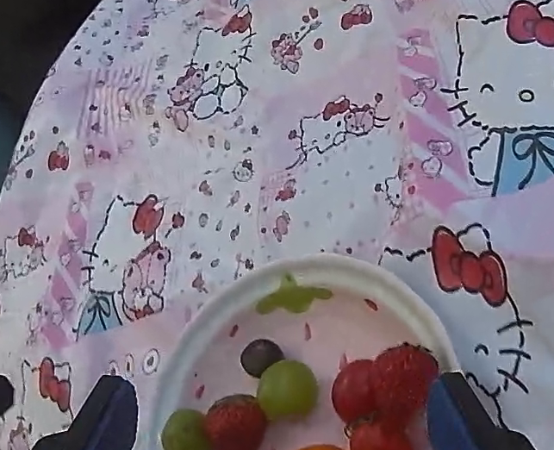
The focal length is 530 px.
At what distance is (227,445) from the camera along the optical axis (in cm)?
27.6

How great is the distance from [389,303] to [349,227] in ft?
0.187

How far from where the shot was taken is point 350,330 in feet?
0.934

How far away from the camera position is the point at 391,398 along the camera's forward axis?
8.78 inches

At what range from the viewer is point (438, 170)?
0.275m

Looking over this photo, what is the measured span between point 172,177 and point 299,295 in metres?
0.184

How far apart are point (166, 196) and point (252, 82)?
118 millimetres

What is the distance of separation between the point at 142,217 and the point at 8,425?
0.226m

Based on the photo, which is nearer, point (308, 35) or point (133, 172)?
point (308, 35)

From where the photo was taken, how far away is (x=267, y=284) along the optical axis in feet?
1.030

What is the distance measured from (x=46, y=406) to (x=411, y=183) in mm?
326

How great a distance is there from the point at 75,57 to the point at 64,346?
346 mm

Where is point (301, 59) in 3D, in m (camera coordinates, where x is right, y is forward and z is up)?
(0.020, 0.409, 0.132)

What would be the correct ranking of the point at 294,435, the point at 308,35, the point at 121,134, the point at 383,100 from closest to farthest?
the point at 294,435 < the point at 383,100 < the point at 308,35 < the point at 121,134

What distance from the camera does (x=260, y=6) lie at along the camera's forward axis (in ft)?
1.560

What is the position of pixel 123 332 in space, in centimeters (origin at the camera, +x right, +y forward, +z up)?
(-11.3, 37.4, -7.8)

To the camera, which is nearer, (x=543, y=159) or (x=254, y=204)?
(x=543, y=159)

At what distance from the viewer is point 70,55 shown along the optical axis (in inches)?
22.48

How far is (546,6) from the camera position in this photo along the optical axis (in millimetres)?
276

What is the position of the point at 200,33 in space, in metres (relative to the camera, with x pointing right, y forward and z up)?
(-0.079, 0.521, 0.199)

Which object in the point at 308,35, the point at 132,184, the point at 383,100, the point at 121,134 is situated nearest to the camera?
the point at 383,100

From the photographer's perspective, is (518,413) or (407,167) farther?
(407,167)

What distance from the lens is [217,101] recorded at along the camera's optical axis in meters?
0.447
